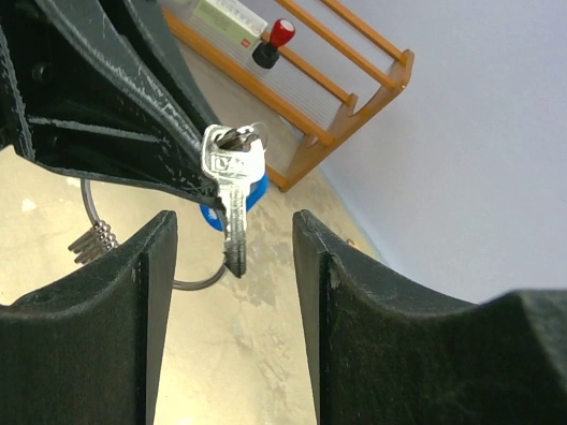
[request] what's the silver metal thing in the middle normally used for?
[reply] It's a key, normally used to open or close a lock.
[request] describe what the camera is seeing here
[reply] Two black gripper fingers point toward a silver key with something blue behind it, next to a worn black object, with a cable and a wooden rack over a pale surface in the background.
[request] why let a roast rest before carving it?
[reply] Resting lets the juices settle back into the meat so less runs out when you cut it.
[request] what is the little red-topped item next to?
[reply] It's next to the wooden rack.
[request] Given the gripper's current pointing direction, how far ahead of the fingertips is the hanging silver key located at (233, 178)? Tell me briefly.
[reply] Estimated 1.3 centimetres.
